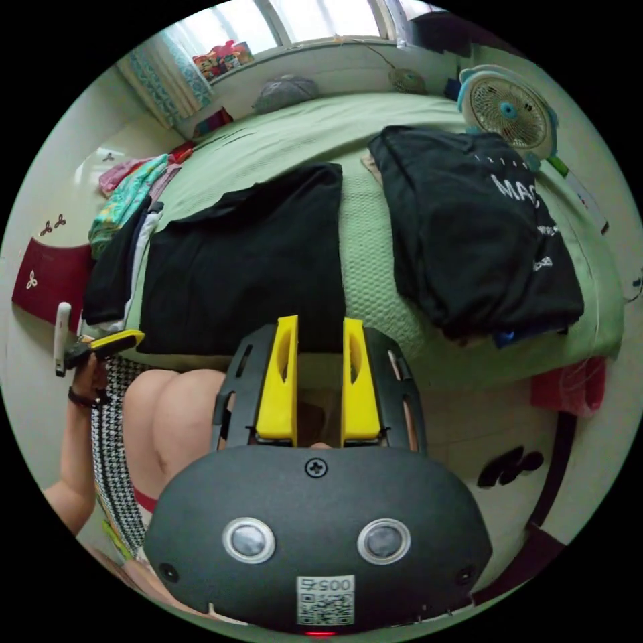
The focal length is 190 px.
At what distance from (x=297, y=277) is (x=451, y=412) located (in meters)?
0.670

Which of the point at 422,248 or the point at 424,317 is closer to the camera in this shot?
the point at 422,248

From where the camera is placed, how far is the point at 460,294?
109 millimetres

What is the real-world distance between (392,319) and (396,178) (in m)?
0.173

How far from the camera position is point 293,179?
0.251 meters

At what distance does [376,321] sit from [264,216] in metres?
0.227

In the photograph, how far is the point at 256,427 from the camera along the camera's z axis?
6.1 cm

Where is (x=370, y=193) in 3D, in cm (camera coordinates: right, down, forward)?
(6.8, -19.2, 22.8)

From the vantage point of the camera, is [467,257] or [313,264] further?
[313,264]

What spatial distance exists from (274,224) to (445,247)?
0.217 m

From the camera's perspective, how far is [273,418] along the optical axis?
63 millimetres

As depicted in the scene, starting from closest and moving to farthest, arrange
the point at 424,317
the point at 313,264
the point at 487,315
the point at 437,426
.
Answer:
the point at 487,315 < the point at 424,317 < the point at 313,264 < the point at 437,426

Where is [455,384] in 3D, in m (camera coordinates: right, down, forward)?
(0.165, 0.072, 0.194)

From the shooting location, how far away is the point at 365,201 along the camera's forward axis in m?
0.228

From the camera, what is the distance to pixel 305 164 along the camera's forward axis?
27.5 centimetres

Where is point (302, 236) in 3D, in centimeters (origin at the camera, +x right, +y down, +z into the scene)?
(-2.7, -11.2, 21.9)

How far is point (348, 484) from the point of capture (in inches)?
1.61

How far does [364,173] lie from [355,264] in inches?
7.30

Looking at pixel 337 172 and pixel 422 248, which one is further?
pixel 337 172

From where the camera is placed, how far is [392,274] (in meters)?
0.189

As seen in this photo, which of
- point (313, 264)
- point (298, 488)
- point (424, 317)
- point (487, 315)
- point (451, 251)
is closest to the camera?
point (298, 488)

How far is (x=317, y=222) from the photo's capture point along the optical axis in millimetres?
219

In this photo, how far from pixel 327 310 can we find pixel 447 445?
67.1 centimetres
